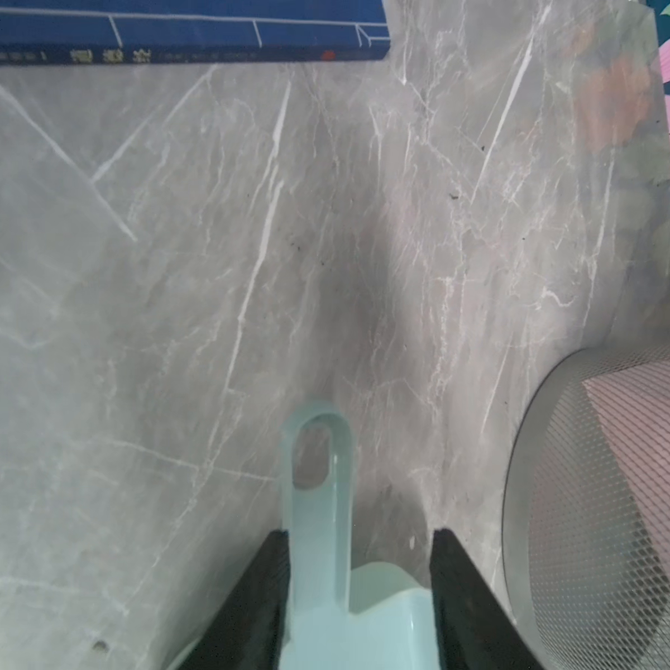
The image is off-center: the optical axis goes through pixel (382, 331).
where's the handle relative to the fingertips? xyz in centimeters, axes x right, y up, z forward
[-1.9, -1.8, 6.7]
Give the vector from the gripper fingertips to the pale-blue plastic dustpan in centimeters, in the camera frame with x right, y up, z forward.
[0.0, -6.1, 6.6]
